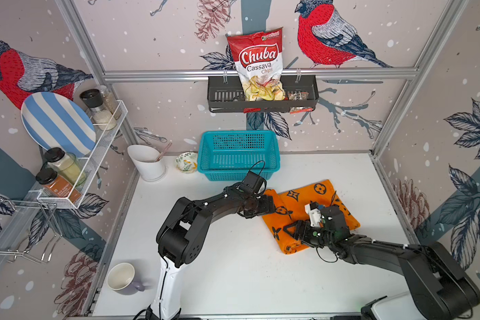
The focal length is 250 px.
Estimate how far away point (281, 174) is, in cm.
113.2
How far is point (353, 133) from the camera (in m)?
1.223
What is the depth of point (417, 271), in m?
0.458
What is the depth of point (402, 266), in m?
0.478
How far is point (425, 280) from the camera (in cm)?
45.0
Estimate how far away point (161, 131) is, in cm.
119.1
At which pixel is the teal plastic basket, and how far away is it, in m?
(223, 155), 1.235 m
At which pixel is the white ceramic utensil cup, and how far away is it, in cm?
(148, 160), 110.8 cm
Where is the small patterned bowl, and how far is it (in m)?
(187, 162), 1.179 m
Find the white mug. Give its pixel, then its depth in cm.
(120, 275), 77.9 cm
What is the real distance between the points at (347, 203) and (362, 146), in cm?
37.3
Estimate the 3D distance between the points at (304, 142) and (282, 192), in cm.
32.9
